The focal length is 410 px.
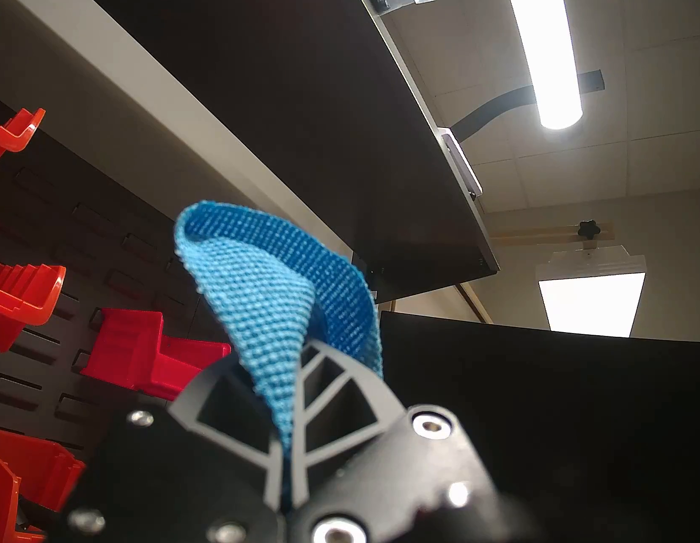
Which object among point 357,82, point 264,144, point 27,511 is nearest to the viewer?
point 27,511

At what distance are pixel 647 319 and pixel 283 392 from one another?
2623 millimetres

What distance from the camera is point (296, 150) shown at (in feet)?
2.13

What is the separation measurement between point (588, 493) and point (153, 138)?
35.45 inches

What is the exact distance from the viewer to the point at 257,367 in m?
0.09

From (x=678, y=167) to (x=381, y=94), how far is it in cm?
241.6

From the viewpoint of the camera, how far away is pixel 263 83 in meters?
0.52

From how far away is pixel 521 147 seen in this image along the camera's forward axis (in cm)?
229.7

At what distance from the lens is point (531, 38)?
0.58 metres

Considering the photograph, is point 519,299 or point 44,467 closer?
point 44,467

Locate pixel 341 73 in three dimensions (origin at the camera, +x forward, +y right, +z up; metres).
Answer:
(0.487, -0.004, 0.243)

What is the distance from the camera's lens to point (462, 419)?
69.9 centimetres

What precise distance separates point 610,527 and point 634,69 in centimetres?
184.0

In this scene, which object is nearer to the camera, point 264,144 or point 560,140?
point 264,144

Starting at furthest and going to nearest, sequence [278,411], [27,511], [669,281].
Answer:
[669,281] → [27,511] → [278,411]

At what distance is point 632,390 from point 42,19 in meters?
1.07

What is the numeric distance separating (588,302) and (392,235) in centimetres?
78.3

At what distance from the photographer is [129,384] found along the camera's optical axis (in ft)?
1.19

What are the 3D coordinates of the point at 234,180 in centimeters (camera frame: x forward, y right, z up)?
(81.2, -23.0, 18.3)

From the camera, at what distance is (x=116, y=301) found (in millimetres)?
460

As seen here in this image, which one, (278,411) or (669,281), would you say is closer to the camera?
(278,411)

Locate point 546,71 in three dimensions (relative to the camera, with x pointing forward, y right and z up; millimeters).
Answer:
(630, 320, 311)

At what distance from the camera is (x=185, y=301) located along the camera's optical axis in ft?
1.82
